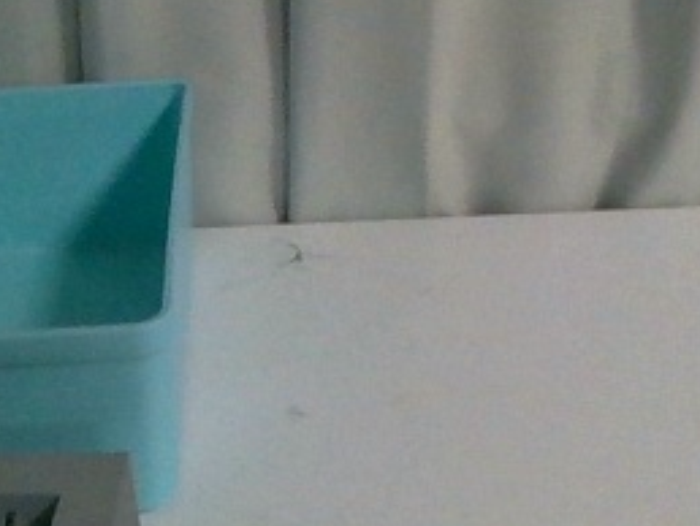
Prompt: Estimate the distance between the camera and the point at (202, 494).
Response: 46.7 cm.

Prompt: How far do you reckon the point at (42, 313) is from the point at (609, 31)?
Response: 35.3 cm.

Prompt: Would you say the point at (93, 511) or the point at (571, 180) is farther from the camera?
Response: The point at (571, 180).

